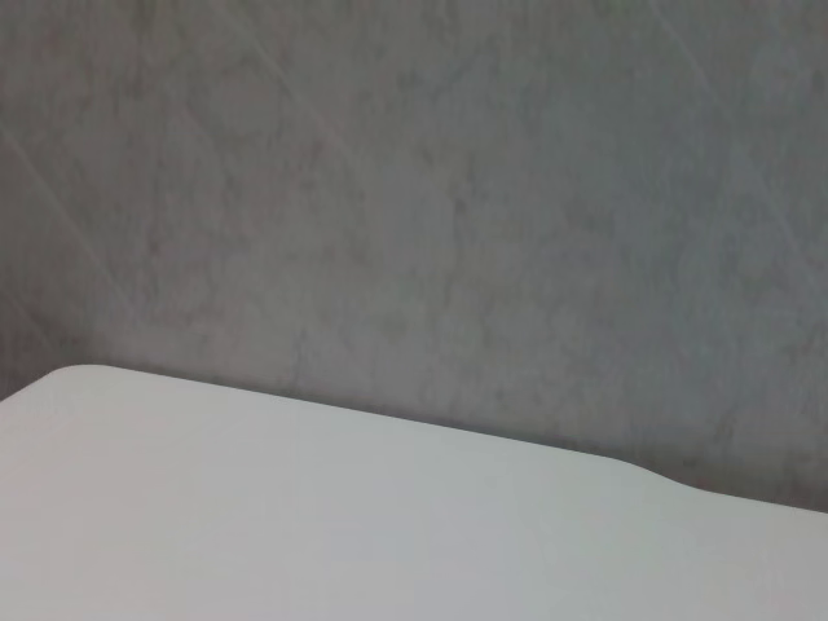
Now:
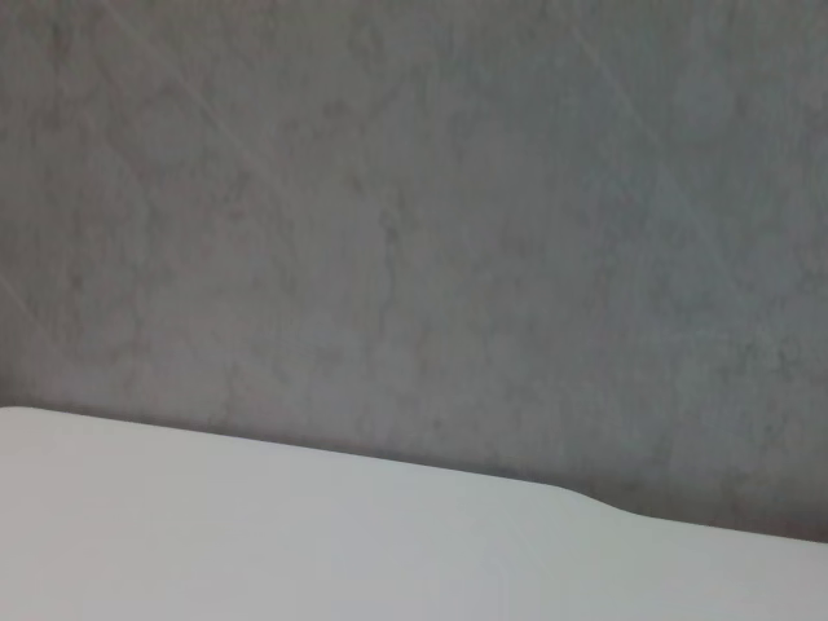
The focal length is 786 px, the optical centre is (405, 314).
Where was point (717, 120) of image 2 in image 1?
[794, 97]
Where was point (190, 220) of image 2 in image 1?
[264, 189]
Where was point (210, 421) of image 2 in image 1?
[277, 384]
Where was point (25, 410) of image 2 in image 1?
[103, 369]
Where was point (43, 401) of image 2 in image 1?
[120, 361]
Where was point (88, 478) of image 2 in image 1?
[166, 433]
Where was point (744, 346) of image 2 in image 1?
[812, 326]
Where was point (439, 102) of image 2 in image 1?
[512, 75]
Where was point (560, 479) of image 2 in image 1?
[619, 453]
